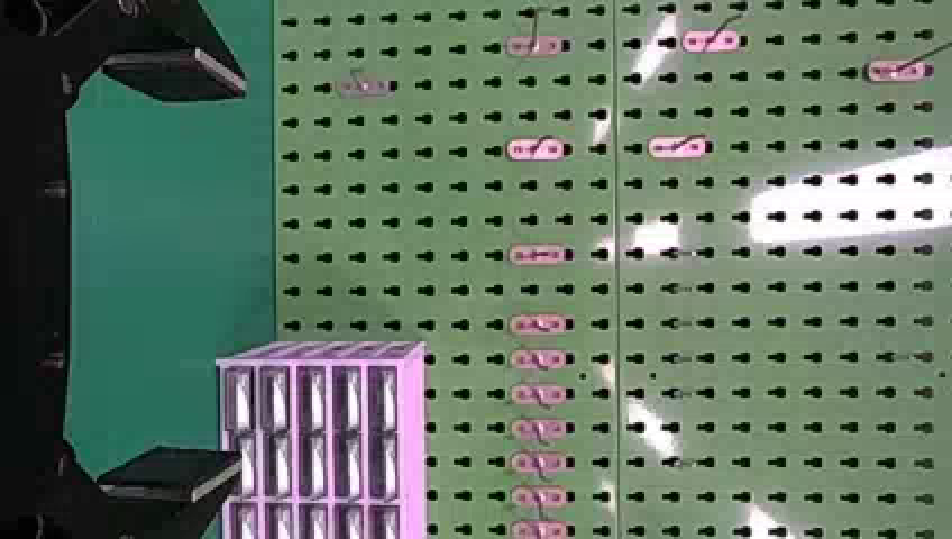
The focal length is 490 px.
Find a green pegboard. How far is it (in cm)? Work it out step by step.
Position in the image: (748, 288)
Edges: (279, 269), (939, 269)
Span in pixels = 939 - 279 = 660 px
Physical span ≈ 93.5 cm
Distance from the camera = focal length × physical span / span in pixels = 490 × 93.5 / 660 = 69.4 cm
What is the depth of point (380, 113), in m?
0.704
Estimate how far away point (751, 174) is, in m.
0.679
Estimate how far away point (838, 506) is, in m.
0.679
